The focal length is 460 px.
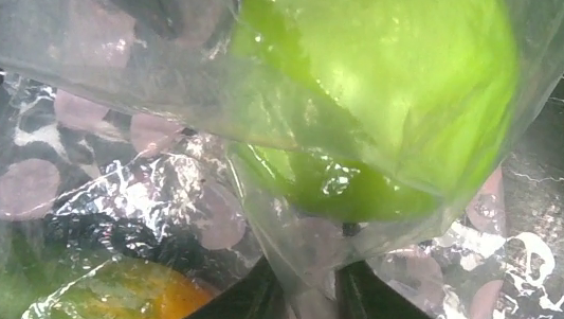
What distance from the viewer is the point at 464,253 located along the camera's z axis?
0.558 feet

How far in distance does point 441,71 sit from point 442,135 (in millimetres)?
15

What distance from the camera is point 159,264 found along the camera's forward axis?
18.4 cm

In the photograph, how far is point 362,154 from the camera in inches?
4.16

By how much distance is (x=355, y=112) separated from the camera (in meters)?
0.101

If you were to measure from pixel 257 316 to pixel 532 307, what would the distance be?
0.136 m

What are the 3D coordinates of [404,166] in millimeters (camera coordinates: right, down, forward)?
(29, 2, 107)

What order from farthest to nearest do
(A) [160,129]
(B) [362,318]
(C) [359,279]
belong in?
(A) [160,129] > (C) [359,279] > (B) [362,318]

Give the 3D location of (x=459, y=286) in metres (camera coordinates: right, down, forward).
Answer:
(0.070, 0.050, 0.172)

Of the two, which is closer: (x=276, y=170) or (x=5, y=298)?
(x=276, y=170)

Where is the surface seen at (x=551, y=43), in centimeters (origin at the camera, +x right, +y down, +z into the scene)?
(9.2, -3.9, 15.1)

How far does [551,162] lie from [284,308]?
111mm

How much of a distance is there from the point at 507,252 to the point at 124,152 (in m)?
0.154

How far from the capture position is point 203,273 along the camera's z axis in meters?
0.188

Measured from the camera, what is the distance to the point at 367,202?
11.4cm

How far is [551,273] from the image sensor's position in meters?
0.166

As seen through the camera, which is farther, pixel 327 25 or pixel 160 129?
pixel 160 129

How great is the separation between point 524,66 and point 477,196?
49 millimetres

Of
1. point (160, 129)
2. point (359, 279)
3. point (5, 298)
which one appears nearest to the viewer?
point (359, 279)

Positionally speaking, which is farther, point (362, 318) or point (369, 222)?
point (369, 222)

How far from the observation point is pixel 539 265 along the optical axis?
0.545 ft

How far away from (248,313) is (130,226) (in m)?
0.117

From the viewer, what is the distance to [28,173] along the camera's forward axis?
0.636ft
